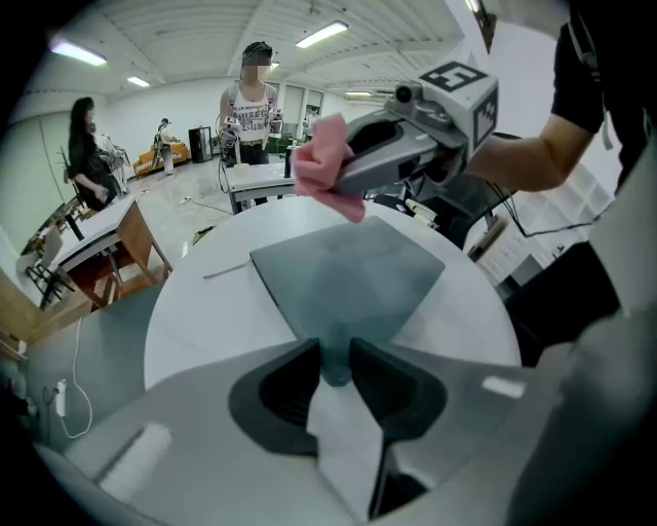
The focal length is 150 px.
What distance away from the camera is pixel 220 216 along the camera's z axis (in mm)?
1789

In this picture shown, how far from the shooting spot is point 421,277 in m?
0.19

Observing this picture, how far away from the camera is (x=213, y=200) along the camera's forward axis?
6.679 ft

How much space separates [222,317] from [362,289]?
13.6 centimetres

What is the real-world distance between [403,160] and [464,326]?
8.16 inches

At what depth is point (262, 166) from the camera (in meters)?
1.03

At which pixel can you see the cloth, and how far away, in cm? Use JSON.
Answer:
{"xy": [326, 170], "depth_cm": 9.5}

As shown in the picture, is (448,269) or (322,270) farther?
(448,269)

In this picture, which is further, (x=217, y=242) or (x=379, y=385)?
(x=217, y=242)

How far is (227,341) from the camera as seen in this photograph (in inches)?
4.03

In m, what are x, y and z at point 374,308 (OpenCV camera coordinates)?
(0.040, 0.046, 0.143)

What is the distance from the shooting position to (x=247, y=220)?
21.8 cm

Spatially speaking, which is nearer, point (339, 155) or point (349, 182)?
point (339, 155)

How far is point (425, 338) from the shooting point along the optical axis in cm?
13.9

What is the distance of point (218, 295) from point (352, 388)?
143 mm

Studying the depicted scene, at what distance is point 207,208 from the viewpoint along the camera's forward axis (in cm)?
188.2

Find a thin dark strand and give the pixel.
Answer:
(226, 270)

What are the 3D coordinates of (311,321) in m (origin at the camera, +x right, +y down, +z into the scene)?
(-0.018, 0.050, 0.123)

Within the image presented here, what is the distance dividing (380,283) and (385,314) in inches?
1.53
